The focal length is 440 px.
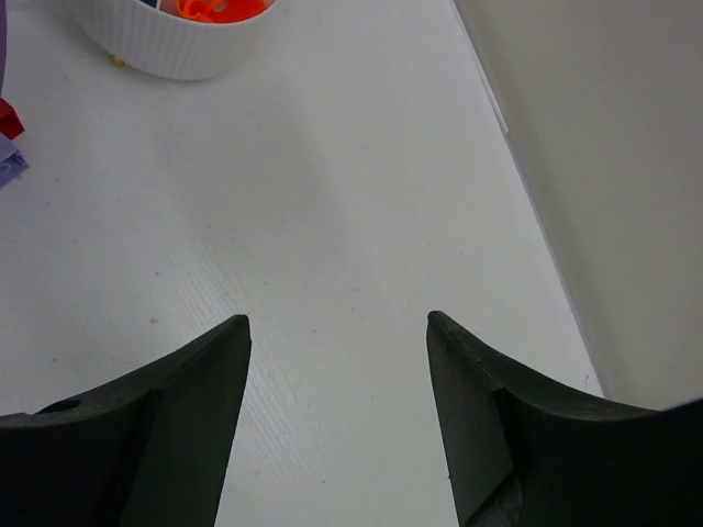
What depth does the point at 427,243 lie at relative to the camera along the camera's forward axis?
1.509ft

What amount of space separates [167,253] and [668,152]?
1.628ft

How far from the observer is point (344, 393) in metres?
0.389

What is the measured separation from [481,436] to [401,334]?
344mm

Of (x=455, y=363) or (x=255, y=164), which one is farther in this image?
(x=255, y=164)

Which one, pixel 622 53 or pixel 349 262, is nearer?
pixel 349 262

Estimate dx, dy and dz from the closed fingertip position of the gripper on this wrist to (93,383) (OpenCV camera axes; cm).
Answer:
(-17.2, 6.0, 14.3)

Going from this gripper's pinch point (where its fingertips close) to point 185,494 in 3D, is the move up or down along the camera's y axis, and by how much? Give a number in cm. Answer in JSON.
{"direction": "down", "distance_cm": 2.9}

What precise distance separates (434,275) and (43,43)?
1.246ft

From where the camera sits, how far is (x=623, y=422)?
0.139 feet

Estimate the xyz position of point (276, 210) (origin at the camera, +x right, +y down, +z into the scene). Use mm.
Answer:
(-67, -49, 376)

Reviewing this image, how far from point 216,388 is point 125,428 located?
0.044 m

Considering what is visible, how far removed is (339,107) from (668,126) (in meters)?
0.335

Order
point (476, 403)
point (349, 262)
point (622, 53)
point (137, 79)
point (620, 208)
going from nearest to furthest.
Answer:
1. point (476, 403)
2. point (137, 79)
3. point (349, 262)
4. point (622, 53)
5. point (620, 208)

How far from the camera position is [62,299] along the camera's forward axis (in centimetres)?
28.8

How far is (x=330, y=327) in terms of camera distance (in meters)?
0.390

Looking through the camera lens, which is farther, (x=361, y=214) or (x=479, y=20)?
(x=479, y=20)

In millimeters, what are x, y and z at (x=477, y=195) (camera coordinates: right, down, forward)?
(145, -83, 508)

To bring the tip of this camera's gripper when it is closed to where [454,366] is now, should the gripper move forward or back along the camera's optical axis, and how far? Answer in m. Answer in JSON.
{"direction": "back", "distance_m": 0.039}

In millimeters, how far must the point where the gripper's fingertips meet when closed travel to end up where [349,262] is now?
259

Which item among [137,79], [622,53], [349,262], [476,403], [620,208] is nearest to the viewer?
[476,403]

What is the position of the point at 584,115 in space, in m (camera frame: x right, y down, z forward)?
(0.266, -0.174, 0.495)

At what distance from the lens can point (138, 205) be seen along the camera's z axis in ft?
1.048

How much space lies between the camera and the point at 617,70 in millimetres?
450

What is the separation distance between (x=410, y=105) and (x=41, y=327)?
1.281ft

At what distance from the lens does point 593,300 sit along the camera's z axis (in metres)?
0.590

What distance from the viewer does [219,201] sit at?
351 mm
